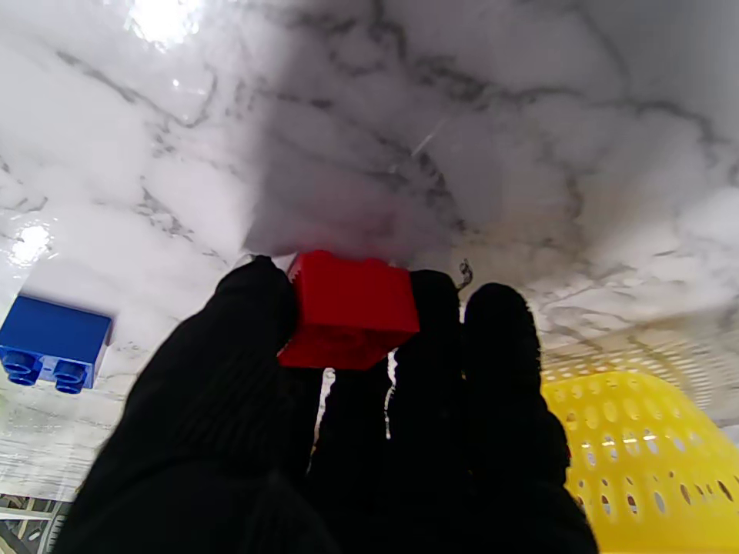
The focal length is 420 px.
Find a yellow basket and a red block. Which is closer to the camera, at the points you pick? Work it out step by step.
Yellow basket: at (654, 463), depth: about 13.6 cm
Red block: at (349, 309), depth: about 10.8 cm
Compare the depths: 10.8 < 13.6
Answer: red block
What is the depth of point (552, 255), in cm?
11.6
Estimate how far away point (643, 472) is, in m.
0.136
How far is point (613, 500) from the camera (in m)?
0.133
